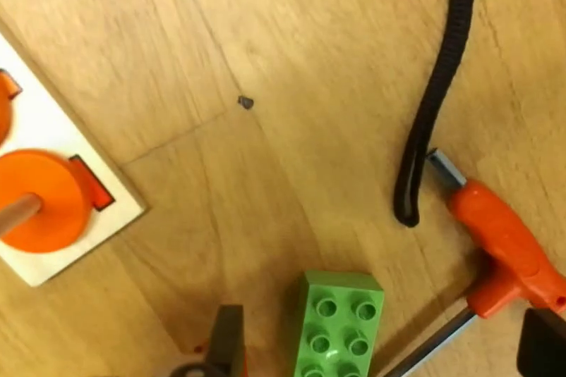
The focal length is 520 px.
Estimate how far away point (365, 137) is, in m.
0.204
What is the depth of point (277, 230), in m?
0.212
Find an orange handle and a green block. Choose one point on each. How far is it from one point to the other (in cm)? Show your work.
Orange handle: at (527, 279), depth ≈ 21.2 cm
Green block: at (342, 297), depth ≈ 20.3 cm
Offset across the image ≈ 7.7 cm
Depth offset = 21.2 - 20.3 = 0.9 cm
Total distance = √(offset across the image² + depth offset²) = √(7.7² + 0.9²) = 7.8 cm
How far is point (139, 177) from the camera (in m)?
0.200
